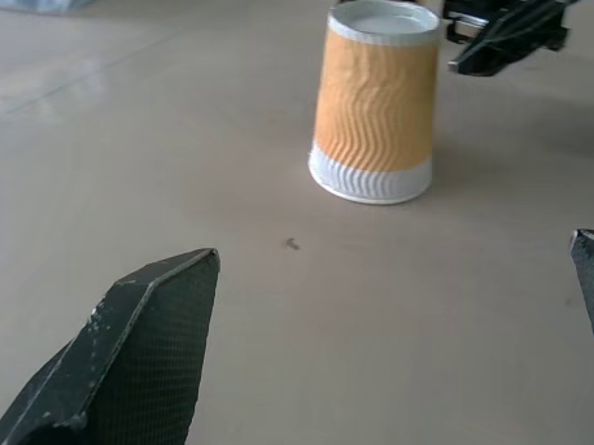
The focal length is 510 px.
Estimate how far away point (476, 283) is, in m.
0.23
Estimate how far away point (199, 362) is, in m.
0.09
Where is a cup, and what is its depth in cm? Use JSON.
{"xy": [370, 157], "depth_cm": 26.1}
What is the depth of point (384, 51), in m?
0.23
